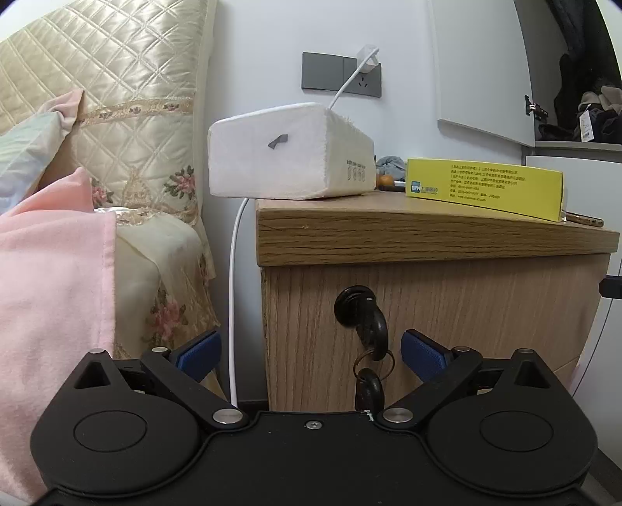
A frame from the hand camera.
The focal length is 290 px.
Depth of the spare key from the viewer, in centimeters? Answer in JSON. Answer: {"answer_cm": 11.9}
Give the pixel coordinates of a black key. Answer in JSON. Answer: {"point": [367, 325]}
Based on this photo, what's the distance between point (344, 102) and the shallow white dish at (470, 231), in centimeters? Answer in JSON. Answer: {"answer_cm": null}
